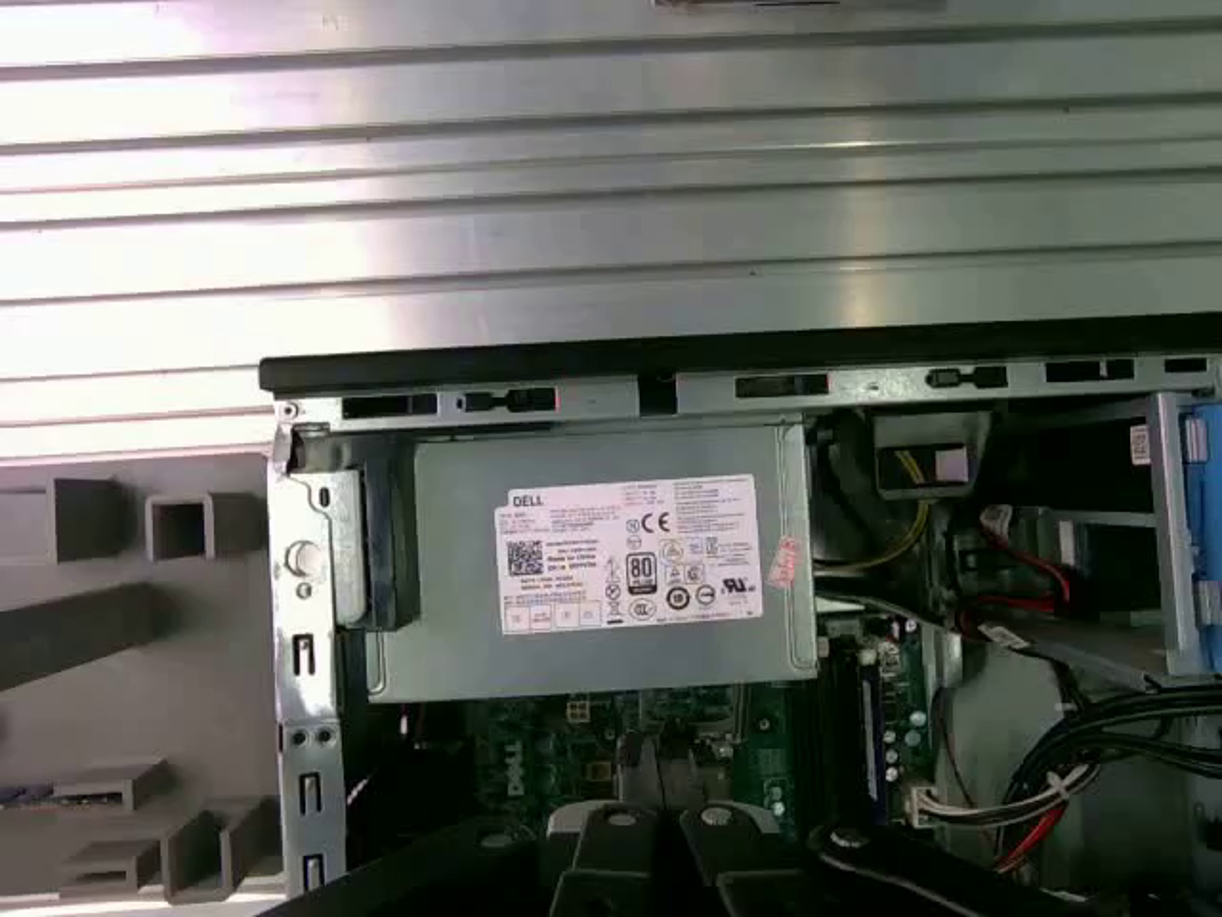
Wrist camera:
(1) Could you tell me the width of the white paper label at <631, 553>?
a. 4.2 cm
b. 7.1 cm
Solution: a.
